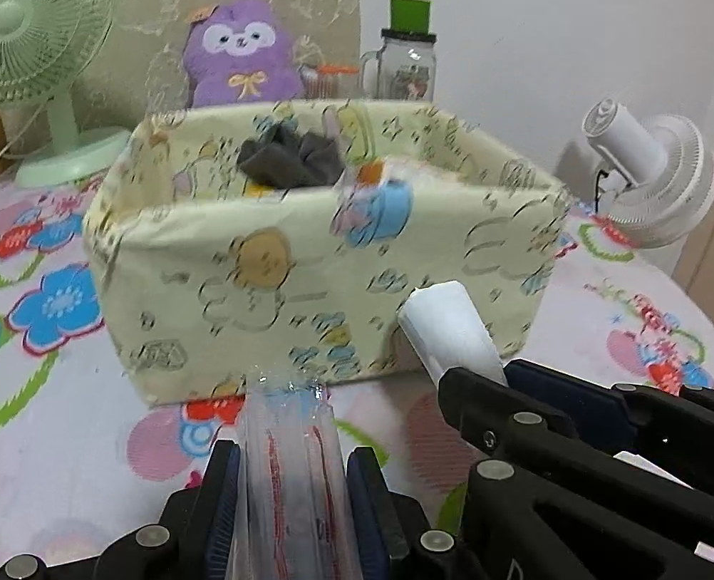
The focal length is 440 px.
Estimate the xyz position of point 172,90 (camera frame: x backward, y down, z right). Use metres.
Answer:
(-0.557, -0.301, -0.256)

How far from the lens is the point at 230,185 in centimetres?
27.3

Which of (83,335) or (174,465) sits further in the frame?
(83,335)

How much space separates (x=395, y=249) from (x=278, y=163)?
0.100 meters

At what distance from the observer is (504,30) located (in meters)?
0.640

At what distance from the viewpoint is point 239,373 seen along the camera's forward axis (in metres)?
0.177

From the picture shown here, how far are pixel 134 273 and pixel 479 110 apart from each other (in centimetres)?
73.0

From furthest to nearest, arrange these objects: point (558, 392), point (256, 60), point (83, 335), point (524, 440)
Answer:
point (256, 60), point (83, 335), point (558, 392), point (524, 440)

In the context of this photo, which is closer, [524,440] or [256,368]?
[524,440]

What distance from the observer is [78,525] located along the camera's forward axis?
0.428ft

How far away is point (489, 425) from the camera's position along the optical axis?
11.0 cm

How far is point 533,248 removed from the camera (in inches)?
7.12

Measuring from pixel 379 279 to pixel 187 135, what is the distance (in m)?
0.167

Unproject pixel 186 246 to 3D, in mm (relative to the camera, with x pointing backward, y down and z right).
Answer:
(-132, -15, -54)

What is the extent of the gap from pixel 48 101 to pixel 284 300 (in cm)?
47.3

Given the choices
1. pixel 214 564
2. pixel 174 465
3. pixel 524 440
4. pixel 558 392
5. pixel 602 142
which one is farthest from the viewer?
pixel 602 142

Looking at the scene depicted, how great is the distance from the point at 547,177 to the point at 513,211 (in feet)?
0.129

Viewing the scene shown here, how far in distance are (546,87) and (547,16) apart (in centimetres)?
14.5

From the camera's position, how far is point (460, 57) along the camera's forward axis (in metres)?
0.654

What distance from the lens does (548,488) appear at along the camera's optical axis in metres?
0.068

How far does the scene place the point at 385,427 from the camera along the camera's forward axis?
0.616ft

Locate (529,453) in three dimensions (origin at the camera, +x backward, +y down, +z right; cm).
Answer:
(-8.6, 3.4, 3.9)

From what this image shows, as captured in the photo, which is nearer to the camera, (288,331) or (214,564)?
(214,564)
